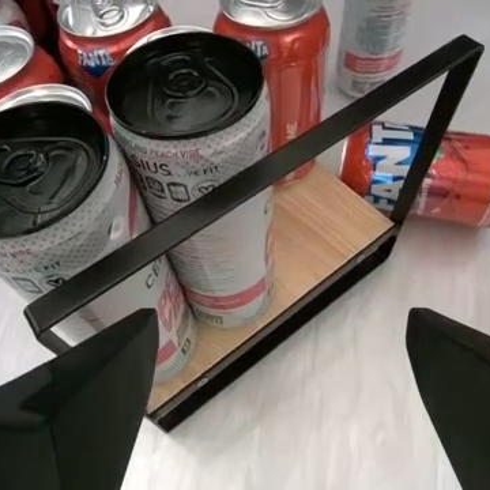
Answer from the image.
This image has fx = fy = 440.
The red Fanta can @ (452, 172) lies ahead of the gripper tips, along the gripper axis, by 7.9in.
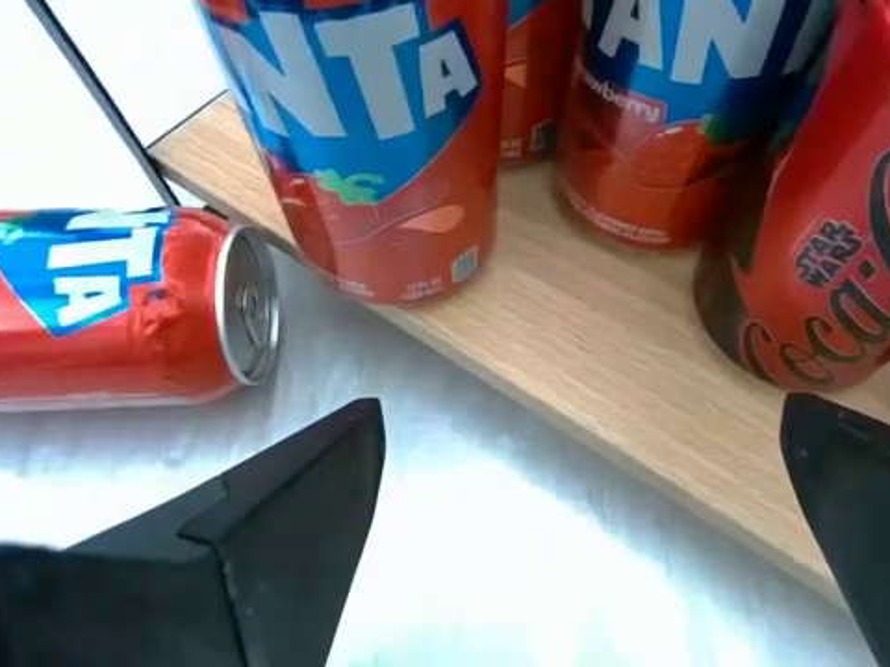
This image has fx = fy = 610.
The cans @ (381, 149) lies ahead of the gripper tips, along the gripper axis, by 1.6in.
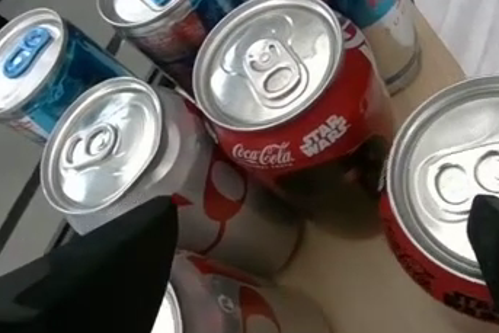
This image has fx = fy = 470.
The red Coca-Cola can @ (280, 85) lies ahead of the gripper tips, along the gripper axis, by 1.7in.
